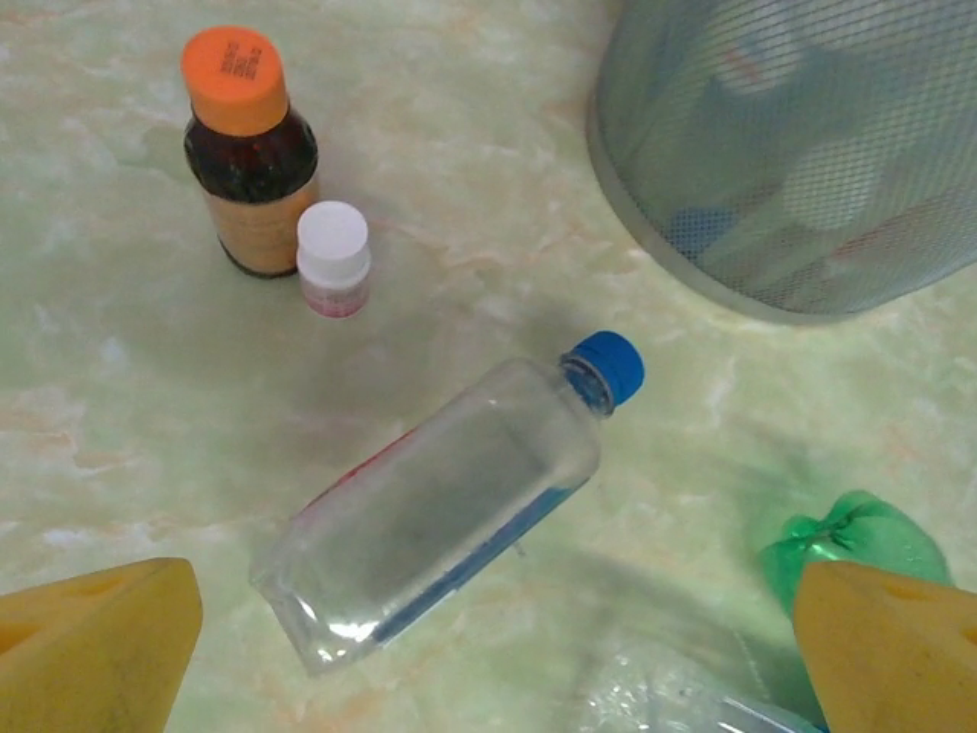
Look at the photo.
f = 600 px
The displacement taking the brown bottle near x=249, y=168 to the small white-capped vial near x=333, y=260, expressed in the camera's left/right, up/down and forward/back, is 0.022 metres to the right, 0.026 metres down and 0.024 metres forward.
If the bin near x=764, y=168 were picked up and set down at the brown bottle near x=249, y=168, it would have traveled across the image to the left.
